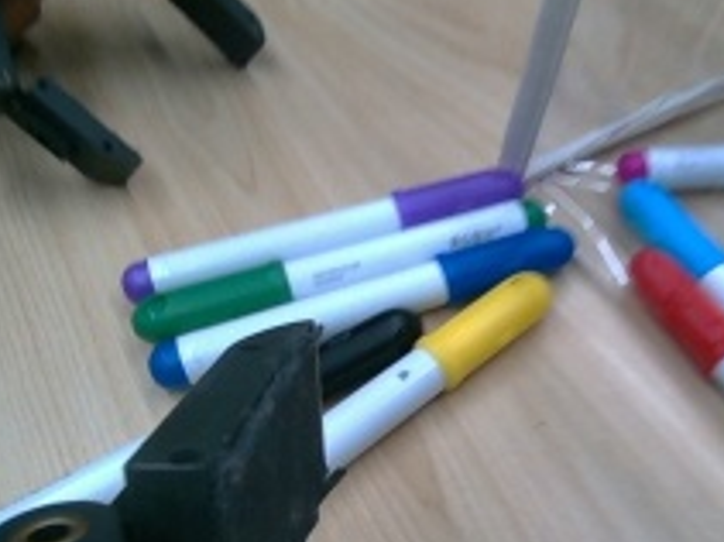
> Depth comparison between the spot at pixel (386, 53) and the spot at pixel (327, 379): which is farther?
the spot at pixel (386, 53)
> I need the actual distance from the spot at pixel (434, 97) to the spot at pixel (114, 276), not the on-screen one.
5.6 inches
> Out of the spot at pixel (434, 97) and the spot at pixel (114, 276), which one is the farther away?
the spot at pixel (434, 97)
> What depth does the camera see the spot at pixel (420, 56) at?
13.2 inches
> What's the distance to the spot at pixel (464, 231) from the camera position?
9.6 inches
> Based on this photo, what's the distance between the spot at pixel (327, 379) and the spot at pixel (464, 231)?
2.7 inches
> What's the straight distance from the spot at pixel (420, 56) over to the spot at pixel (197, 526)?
11.6 inches
